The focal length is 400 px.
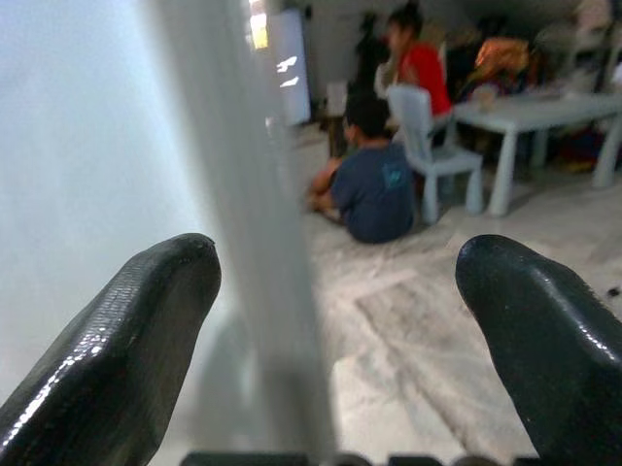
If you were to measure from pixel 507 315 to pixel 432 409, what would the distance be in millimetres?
1056

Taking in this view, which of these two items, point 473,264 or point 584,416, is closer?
point 584,416

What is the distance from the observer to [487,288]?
0.291ft

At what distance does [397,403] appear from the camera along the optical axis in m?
1.026

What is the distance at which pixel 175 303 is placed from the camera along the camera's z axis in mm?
74

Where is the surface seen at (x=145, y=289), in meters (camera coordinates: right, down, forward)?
(-0.029, 0.010, 0.068)

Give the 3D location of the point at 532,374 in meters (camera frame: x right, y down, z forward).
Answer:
(0.040, 0.026, 0.073)

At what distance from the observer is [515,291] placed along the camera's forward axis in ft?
0.258

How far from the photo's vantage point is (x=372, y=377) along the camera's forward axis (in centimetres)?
109.0

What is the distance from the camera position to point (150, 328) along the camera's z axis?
0.065 meters

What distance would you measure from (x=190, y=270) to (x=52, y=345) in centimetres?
2.8

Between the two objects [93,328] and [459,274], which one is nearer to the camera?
[93,328]

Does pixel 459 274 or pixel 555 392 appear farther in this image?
pixel 459 274

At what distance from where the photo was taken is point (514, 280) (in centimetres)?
7.9

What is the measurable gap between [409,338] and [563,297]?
1187 mm

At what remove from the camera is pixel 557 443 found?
0.222 feet

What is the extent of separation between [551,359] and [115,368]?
0.070 m

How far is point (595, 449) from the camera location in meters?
0.060

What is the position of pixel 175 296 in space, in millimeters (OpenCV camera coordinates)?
(-26, 12, 75)
